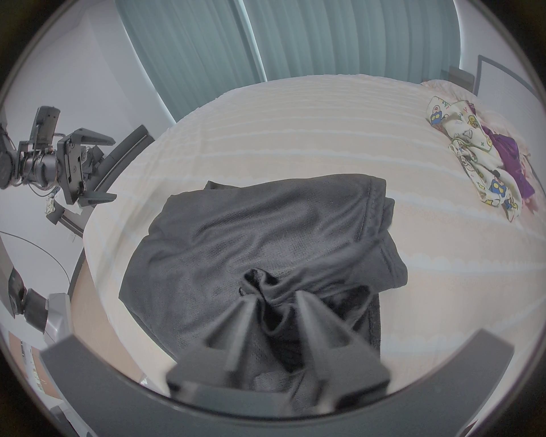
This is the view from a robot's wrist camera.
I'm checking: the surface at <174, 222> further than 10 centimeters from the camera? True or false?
true
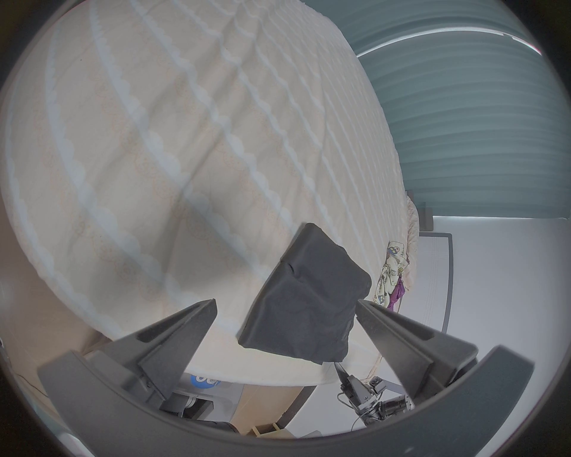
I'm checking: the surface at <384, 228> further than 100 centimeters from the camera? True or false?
false
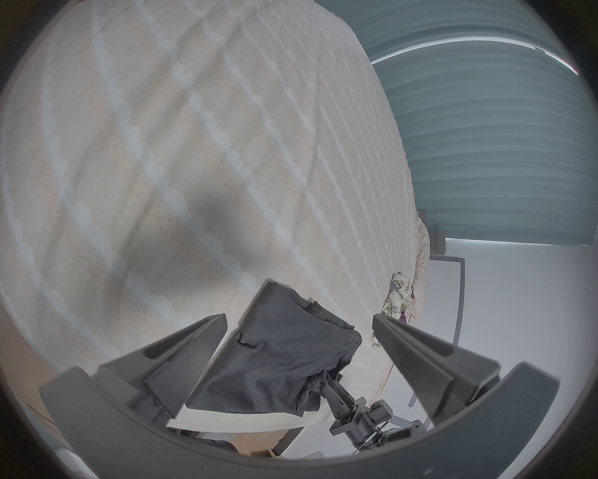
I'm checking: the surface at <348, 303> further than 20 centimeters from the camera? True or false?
true
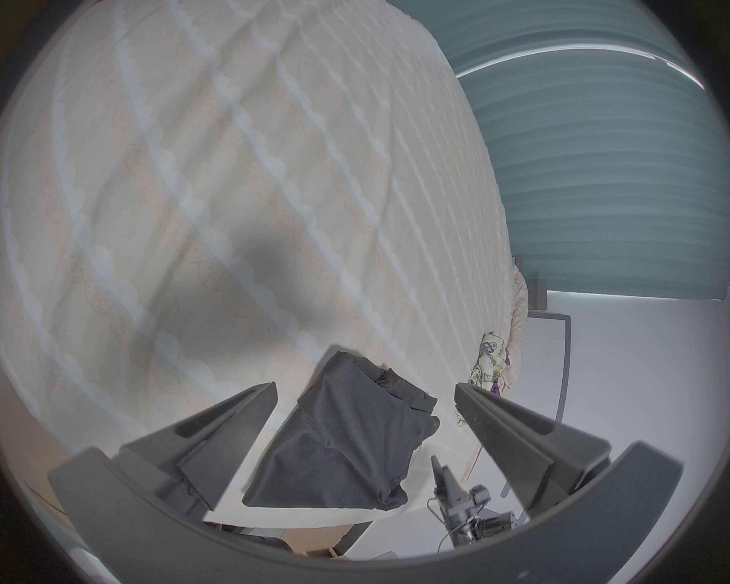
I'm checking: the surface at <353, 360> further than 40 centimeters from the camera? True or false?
false
